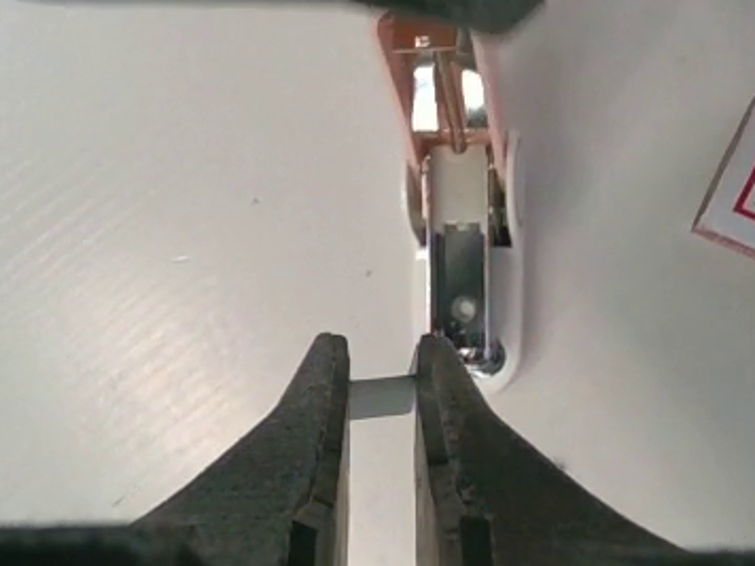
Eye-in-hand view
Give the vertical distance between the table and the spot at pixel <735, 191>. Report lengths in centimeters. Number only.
1.7
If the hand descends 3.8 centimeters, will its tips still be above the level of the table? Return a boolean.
True.
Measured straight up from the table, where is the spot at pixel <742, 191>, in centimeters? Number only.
1.7
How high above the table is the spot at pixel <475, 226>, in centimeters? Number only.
1.7
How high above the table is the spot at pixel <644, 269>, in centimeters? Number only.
0.0
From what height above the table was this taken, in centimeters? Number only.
23.1
